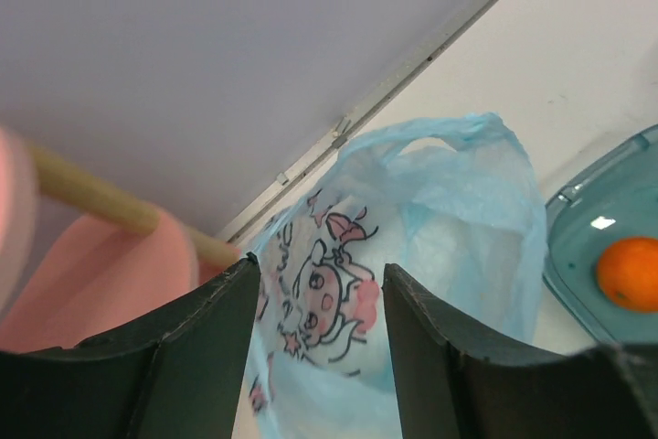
Which horizontal side of the robot's hand does the orange fruit at (642, 269) occupy in the photo?
right
how far and which way, in camera directions (left/right, up/down, forward/back), is the orange fruit at (642, 269) from the bag at (435, 183)?
right: 196mm, down: 83mm, back: 12mm
